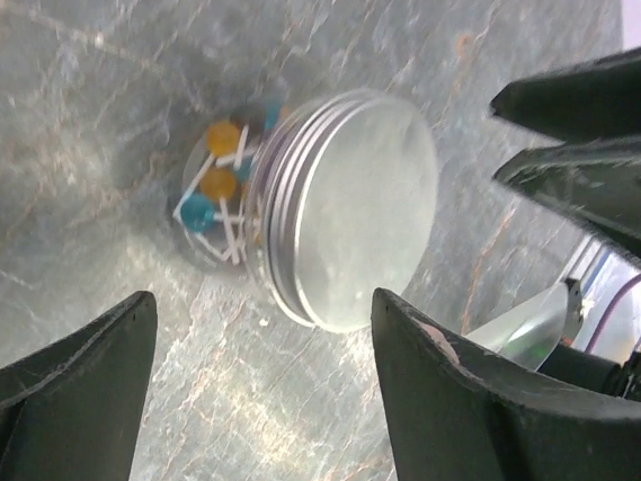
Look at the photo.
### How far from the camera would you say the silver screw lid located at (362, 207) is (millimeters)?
approximately 160 millimeters

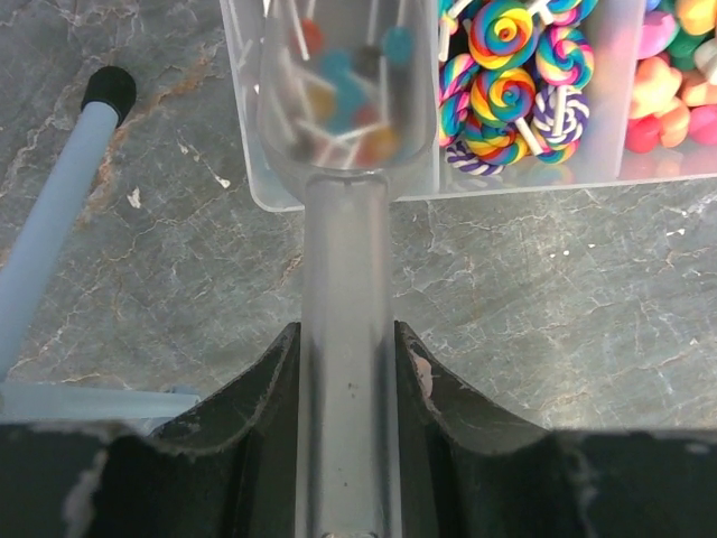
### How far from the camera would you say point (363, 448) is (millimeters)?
approximately 111 millimeters

